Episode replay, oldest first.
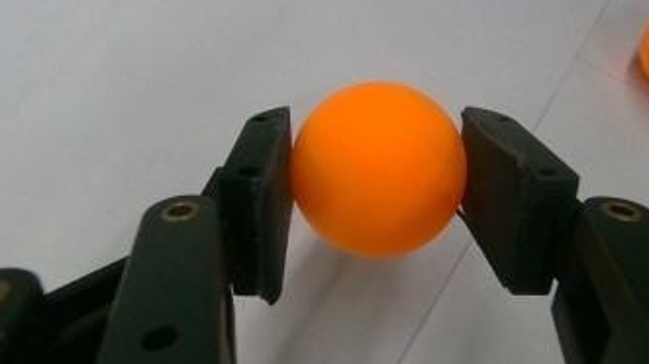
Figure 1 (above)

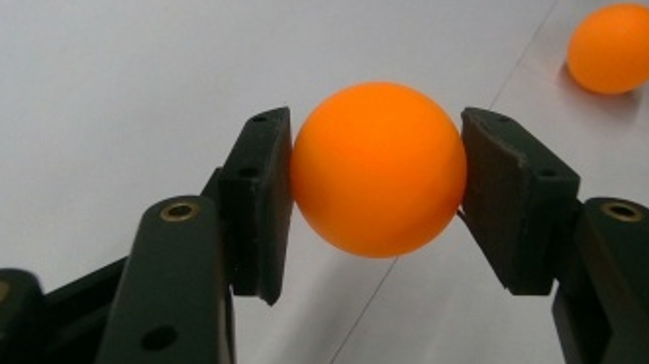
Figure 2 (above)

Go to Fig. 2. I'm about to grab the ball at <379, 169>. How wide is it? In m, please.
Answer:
About 0.040m
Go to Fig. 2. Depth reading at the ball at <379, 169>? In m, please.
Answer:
About 0.089m
